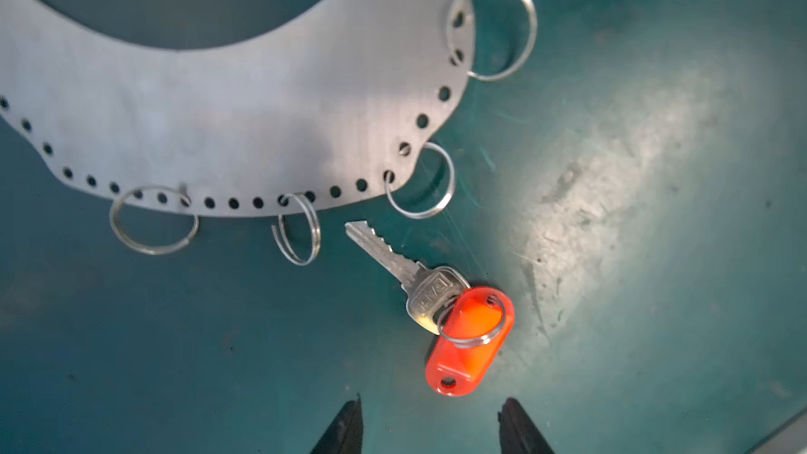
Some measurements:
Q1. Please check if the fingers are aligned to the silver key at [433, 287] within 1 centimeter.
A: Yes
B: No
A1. B

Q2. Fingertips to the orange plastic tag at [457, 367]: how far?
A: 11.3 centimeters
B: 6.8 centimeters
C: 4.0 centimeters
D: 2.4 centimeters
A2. D

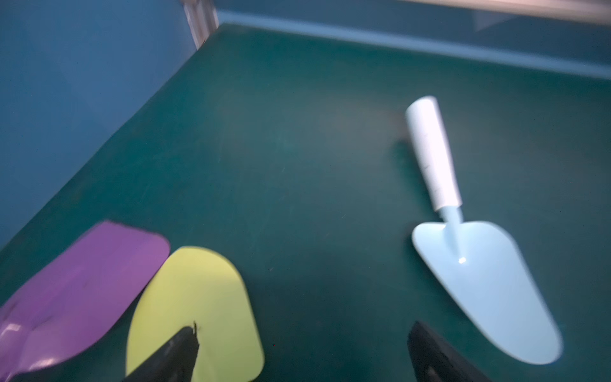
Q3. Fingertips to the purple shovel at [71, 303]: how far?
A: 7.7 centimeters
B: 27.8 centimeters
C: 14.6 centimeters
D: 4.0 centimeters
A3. C

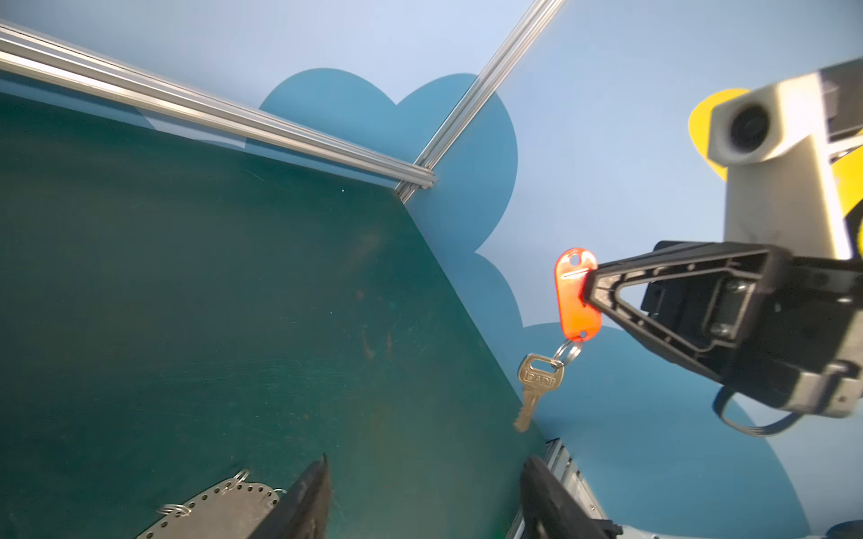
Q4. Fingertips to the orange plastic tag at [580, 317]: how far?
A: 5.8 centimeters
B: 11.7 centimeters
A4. B

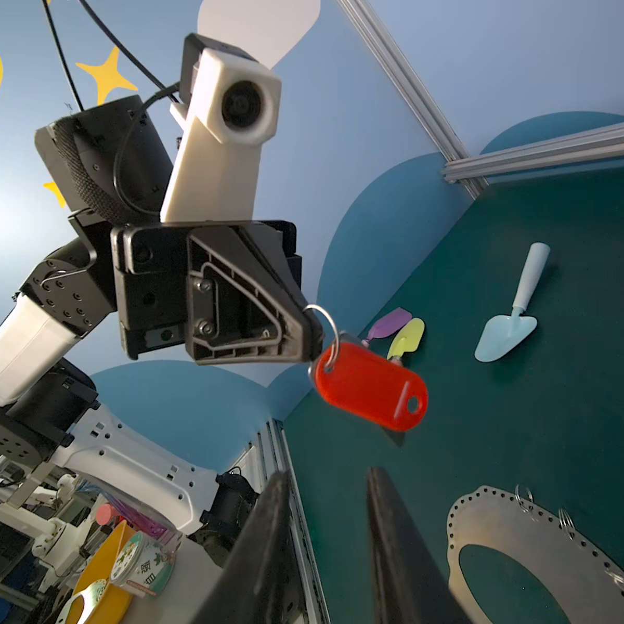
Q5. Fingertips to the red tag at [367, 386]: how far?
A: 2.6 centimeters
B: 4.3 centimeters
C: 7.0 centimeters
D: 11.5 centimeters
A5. B

